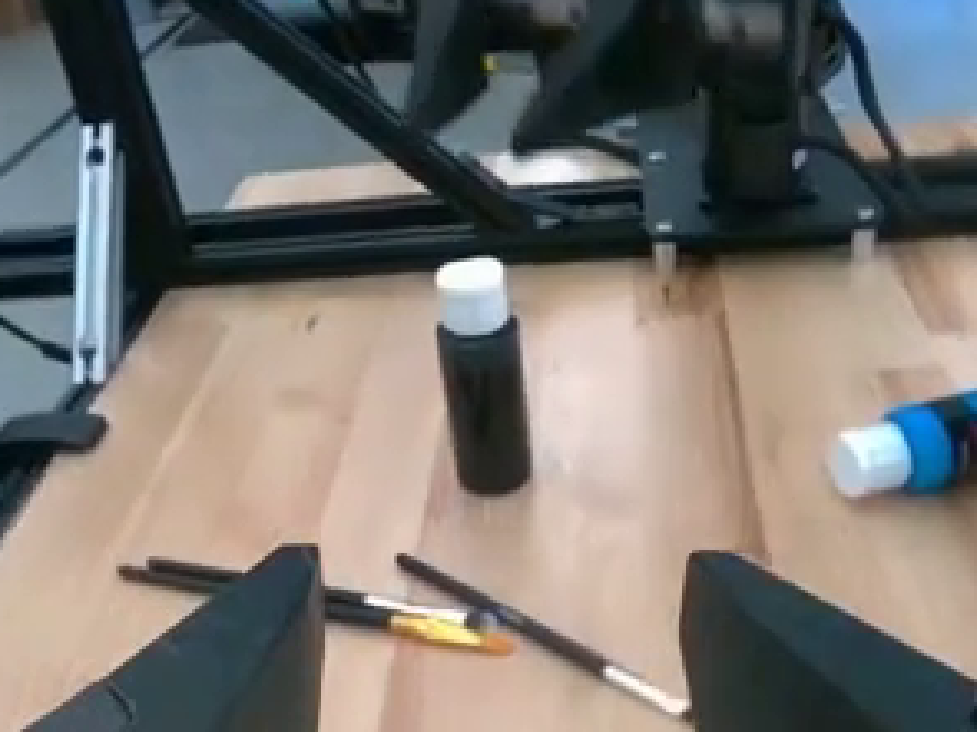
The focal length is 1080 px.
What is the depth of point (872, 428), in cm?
41.7
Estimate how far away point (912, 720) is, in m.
0.070
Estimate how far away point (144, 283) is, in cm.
66.9
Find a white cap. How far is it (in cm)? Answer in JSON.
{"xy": [872, 458], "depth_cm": 41.0}
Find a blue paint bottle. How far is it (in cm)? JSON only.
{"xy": [945, 442], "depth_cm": 40.8}
